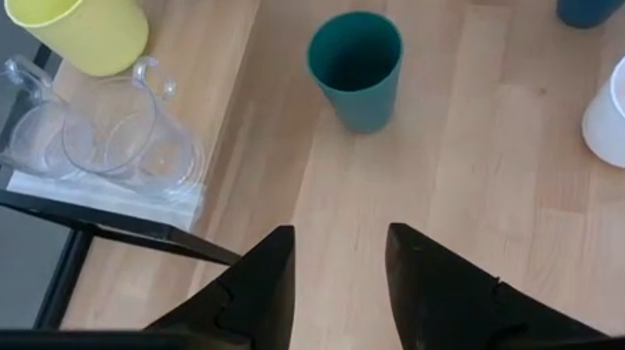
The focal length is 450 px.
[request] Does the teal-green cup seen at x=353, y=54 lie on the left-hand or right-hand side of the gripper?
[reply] Easy: right.
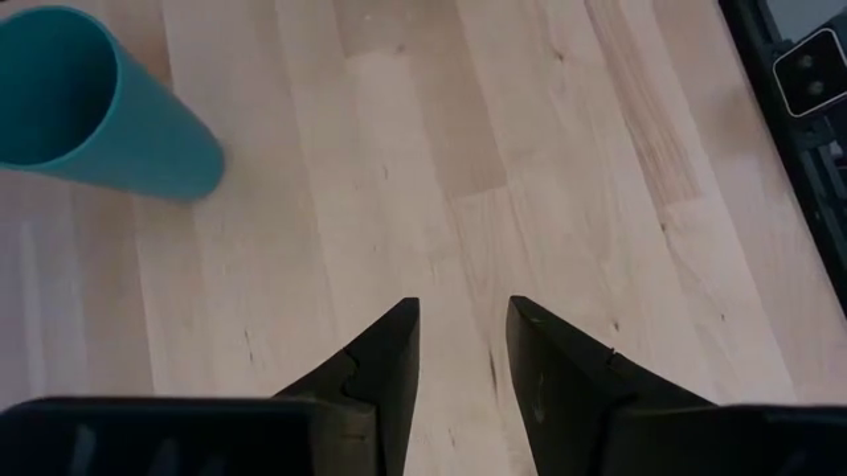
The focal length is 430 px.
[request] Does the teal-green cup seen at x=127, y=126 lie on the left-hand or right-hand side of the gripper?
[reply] Easy: left.
